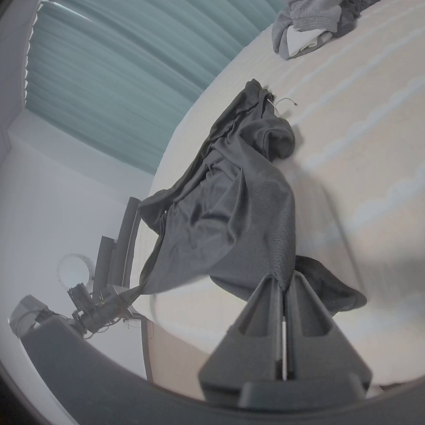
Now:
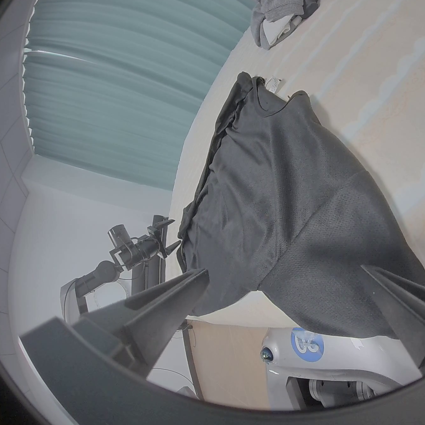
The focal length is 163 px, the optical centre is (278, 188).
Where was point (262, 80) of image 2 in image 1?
[271, 97]
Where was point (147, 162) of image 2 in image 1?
[134, 141]
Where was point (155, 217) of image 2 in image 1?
[131, 199]
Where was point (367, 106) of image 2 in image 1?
[398, 185]
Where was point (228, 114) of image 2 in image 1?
[226, 122]
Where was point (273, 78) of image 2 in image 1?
[286, 98]
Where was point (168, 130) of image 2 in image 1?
[162, 114]
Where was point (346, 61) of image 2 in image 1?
[381, 111]
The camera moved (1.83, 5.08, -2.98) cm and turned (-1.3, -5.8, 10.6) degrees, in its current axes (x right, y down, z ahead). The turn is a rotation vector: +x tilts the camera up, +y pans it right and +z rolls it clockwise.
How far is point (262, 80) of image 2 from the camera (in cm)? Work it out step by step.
Same point in image 1: (271, 97)
Lens distortion: too large to triangulate
Estimated depth ≈ 30.0 cm
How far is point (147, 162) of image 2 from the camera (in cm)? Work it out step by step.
Same point in image 1: (134, 141)
Lens distortion: too large to triangulate
Estimated depth ≈ 187.5 cm
